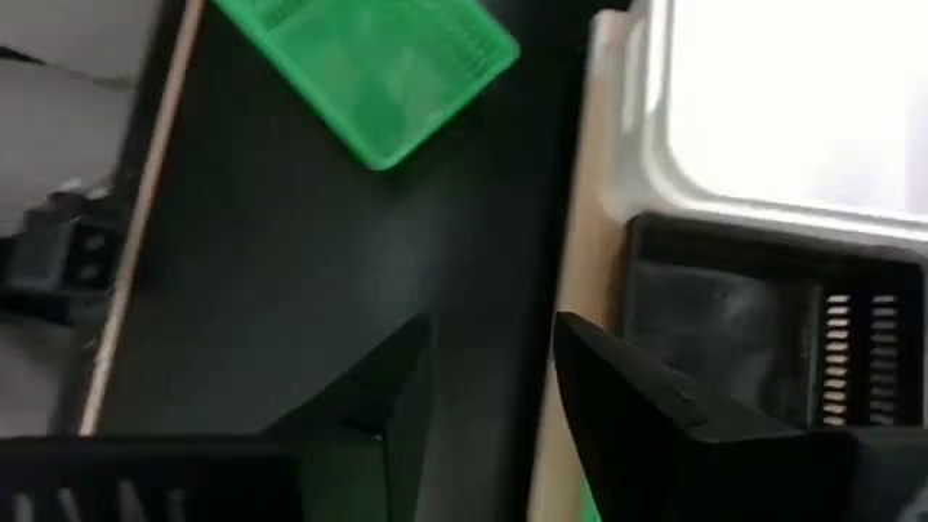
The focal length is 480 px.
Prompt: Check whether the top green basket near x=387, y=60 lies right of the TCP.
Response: nope

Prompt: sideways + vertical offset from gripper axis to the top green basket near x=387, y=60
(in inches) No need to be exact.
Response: 2 to the left, then 3 up

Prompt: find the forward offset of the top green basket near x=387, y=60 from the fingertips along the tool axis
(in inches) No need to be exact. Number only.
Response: 11

